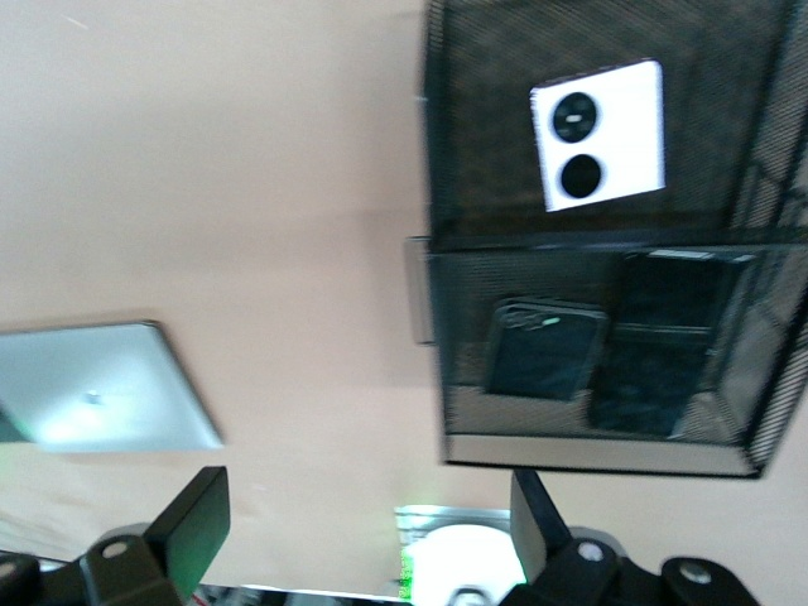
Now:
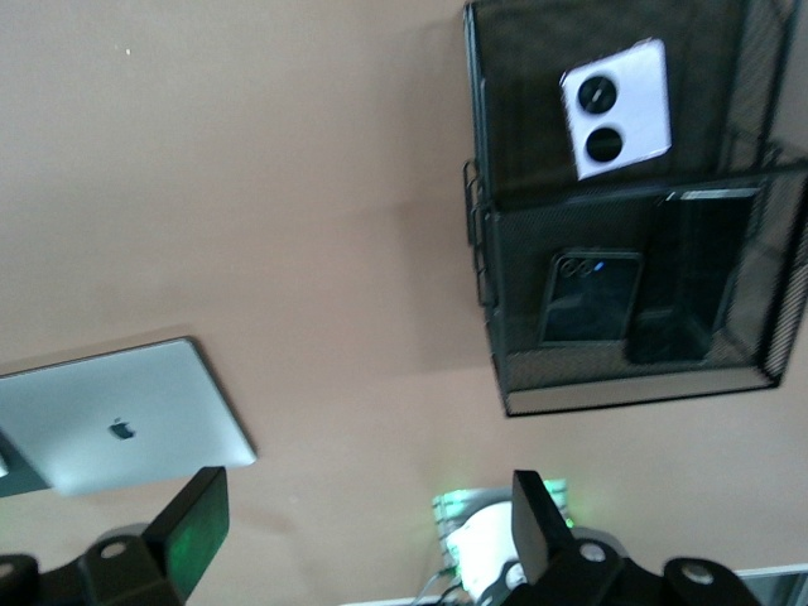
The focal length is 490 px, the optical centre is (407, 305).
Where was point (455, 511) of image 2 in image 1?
[417, 523]
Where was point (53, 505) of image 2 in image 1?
[35, 458]
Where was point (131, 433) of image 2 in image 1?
[104, 405]
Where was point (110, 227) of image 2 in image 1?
[73, 206]
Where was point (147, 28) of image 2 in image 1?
[97, 0]
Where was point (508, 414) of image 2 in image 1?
[447, 459]
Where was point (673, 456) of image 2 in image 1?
[657, 506]
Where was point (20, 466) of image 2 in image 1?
[5, 420]
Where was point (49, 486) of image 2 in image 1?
[31, 441]
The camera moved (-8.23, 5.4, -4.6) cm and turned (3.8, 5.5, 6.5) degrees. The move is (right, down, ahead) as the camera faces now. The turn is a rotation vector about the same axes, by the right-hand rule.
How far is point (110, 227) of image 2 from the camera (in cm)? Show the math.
Same point in image 1: (73, 206)
Lens distortion: small
With the camera's turn undone = (73, 206) rotated by (-3.8, -5.5, -6.5) degrees = (-5, 277)
Shift in x = -5 - 110 = -115 px
Pixels from centre = -5 - 407 = -412 px
Depth = (focal length × move right - pixels from centre × move ahead) / shift = (490 × (-8.23) - (-412) × (-4.6)) / (-115) = (-4032.7 - 1895.2) / (-115) = -5927.9 / (-115) = 51.5 cm
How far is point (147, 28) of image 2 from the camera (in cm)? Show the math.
Same point in image 1: (97, 0)
Lens distortion: small
With the camera's turn undone = (97, 0) rotated by (-3.8, -5.5, -6.5) degrees = (7, 64)
Shift in x = 7 - 147 = -140 px
Pixels from centre = 7 - 407 = -400 px
Depth = (focal length × move right - pixels from centre × move ahead) / shift = (490 × (-8.23) - (-400) × (-4.6)) / (-140) = (-4032.7 - 1840) / (-140) = -5872.7 / (-140) = 41.9 cm
